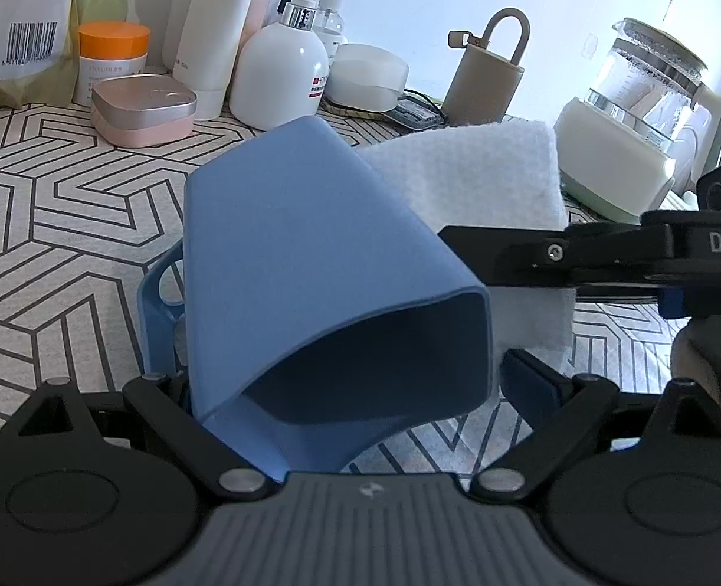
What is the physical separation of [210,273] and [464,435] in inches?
4.79

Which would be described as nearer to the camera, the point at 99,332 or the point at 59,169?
the point at 99,332

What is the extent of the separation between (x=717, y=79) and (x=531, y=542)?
2.13 m

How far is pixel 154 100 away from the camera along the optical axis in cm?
25.2

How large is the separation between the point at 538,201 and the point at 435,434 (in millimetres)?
97

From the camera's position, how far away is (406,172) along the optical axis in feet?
0.48

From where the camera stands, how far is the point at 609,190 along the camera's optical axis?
0.43 m

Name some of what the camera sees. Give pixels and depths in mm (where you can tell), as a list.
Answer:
- patterned tabletop (10, 216): 169 mm
- blue container (317, 264)

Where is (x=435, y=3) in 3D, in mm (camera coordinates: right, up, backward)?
(103, 394, -506)

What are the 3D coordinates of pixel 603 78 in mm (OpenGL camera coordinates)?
(292, 252, -427)

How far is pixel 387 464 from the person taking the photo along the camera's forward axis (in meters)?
0.15

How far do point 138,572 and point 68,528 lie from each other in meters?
0.01

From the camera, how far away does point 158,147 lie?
0.26 m

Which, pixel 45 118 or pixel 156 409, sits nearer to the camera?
pixel 156 409

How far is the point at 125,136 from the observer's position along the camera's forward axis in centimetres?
24.3

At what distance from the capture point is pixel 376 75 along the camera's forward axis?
0.39 metres

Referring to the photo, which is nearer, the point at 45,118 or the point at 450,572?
the point at 450,572

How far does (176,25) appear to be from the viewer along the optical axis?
1.099 ft
